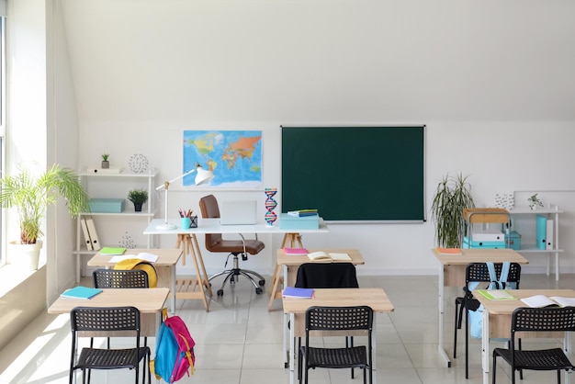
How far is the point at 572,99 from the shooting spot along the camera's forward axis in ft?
25.9

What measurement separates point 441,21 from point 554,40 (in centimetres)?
140

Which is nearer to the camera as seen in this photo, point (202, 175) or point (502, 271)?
point (502, 271)

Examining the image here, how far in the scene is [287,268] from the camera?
5469mm

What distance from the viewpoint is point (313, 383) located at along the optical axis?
4.72m

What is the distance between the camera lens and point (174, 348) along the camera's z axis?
13.2 ft

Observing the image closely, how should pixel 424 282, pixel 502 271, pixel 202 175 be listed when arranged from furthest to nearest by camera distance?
1. pixel 424 282
2. pixel 202 175
3. pixel 502 271

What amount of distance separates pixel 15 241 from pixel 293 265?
293cm

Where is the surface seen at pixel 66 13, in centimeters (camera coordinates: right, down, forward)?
(-246, -199, 693)

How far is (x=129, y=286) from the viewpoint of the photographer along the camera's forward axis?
474 cm

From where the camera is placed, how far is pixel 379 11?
22.5 ft

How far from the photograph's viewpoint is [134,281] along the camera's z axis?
474 cm

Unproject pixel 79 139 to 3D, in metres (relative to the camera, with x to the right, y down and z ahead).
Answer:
(-2.63, -0.67, 7.86)

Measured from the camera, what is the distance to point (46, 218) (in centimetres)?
652

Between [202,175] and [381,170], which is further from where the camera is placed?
[381,170]

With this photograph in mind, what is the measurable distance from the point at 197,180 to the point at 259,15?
1.98 m

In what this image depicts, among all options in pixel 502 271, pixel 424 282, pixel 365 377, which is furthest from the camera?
pixel 424 282

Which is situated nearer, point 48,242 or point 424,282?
point 48,242

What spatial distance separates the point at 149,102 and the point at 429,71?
11.3ft

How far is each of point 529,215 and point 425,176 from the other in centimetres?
149

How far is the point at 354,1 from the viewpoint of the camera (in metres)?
6.77

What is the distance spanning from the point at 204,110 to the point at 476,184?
3.66 metres

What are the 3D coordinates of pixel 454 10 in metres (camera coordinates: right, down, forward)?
(1.84, -2.01, 6.88)
